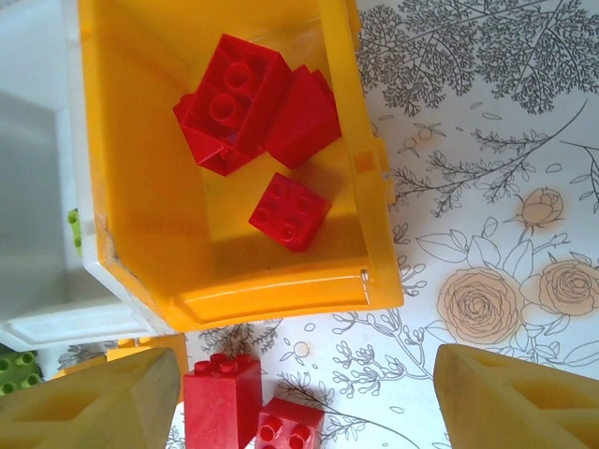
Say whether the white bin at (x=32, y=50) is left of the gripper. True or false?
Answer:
true
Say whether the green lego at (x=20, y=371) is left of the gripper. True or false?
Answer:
true
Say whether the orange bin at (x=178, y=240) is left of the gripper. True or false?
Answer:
true
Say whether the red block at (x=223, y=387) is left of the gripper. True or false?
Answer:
true
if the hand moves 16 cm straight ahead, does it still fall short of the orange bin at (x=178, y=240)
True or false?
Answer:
false
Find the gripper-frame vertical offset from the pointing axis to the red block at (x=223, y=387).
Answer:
down by 8.2 cm
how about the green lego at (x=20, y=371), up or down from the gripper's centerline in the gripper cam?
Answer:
down
